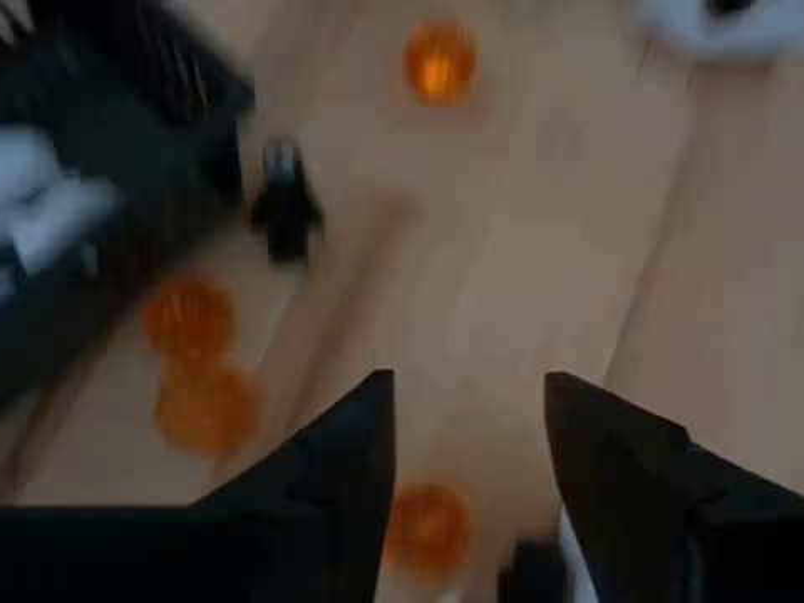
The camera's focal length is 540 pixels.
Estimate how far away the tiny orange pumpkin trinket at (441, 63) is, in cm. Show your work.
Real size ≈ 2.3 cm
Edge pixels: (406, 63), (476, 63)
Size in the image = 476 − 406 = 70 px
Depth = focal length × real size ÷ size in the image = 540 × 2.3 ÷ 70 = 17.7 cm
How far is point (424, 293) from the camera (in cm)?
16.1
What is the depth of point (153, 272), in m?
0.150
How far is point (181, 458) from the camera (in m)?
0.147
